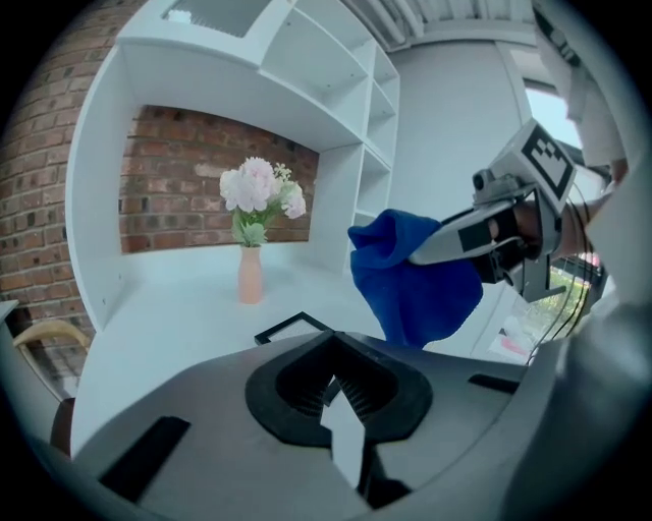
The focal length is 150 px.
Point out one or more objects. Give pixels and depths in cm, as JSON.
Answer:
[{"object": "cloth", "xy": [412, 275], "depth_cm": 13.5}]

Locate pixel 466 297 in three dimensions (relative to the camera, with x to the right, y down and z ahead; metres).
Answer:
(0.130, 0.037, 0.114)

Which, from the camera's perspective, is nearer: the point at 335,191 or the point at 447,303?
the point at 447,303

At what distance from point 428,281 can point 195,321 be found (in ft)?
1.211

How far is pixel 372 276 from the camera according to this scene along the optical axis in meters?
0.144

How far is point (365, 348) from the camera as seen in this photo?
0.269ft

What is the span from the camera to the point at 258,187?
0.191 meters

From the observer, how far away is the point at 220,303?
0.292m

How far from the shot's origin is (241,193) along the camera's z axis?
18.4 cm

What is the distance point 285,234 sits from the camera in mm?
712

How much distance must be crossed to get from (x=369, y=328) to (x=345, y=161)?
0.562 m

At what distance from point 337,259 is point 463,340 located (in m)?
0.474

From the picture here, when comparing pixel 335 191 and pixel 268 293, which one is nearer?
pixel 268 293

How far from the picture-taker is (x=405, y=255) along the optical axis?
112mm

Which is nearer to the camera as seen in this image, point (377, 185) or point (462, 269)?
point (462, 269)

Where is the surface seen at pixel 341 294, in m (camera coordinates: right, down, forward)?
(0.038, 0.102, 0.428)

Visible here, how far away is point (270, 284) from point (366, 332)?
289 mm

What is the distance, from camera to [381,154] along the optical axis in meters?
0.563
